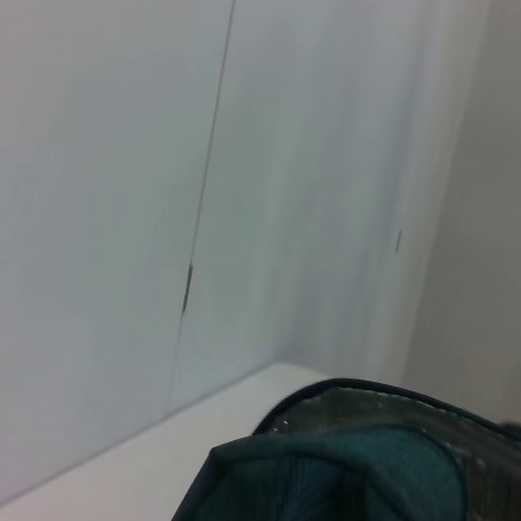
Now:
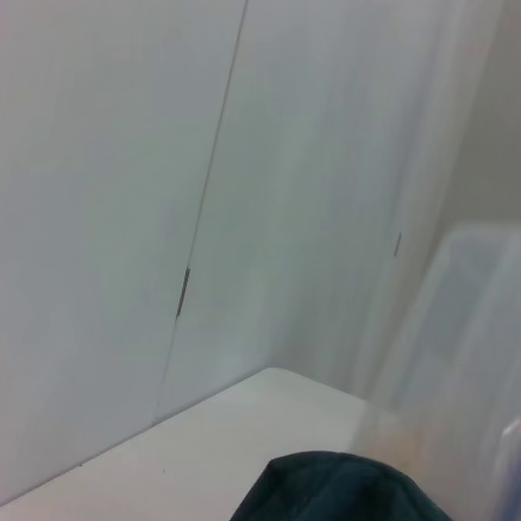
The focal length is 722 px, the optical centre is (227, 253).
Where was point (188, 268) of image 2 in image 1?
[191, 265]
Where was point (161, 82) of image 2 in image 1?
[154, 90]
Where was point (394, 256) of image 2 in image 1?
[395, 253]
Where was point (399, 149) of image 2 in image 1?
[392, 147]
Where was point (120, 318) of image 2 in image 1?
[127, 314]
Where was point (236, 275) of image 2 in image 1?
[237, 273]
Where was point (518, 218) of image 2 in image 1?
[516, 211]
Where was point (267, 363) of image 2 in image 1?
[273, 359]
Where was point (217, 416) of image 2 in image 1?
[225, 409]
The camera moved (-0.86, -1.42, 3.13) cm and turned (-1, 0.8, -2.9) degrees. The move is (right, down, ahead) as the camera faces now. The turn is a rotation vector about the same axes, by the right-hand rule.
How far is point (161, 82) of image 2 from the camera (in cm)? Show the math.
In image 1: (154, 90)
Lens distortion: small
With the camera's turn undone = (154, 90) rotated by (1, -0.8, 2.9) degrees = (152, 73)
Parallax in x = 152 − 161 = -9 px, too small to triangulate
Depth ≈ 48.5 cm
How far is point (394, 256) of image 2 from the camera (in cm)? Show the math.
In image 1: (395, 253)
Lens distortion: small
With the camera's turn undone = (395, 253) rotated by (1, -0.8, 2.9) degrees = (385, 249)
Parallax in x = 385 − 394 = -9 px, too small to triangulate
Depth ≈ 127.6 cm
